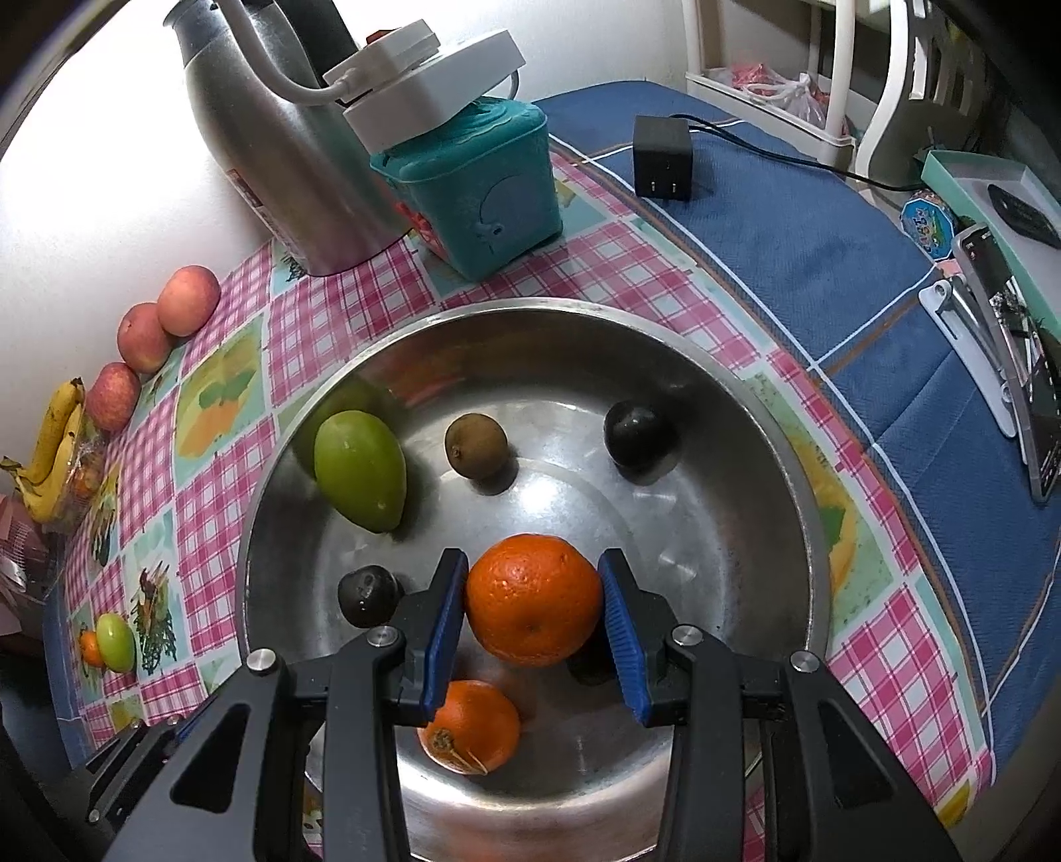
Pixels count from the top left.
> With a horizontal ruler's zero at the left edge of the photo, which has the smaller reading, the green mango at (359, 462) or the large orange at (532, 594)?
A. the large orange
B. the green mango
B
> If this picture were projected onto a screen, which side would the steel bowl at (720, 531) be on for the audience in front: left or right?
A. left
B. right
B
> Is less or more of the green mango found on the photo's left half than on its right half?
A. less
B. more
B
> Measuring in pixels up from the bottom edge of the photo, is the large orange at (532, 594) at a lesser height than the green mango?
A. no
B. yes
B
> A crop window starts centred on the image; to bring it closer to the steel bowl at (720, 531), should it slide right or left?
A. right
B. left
A
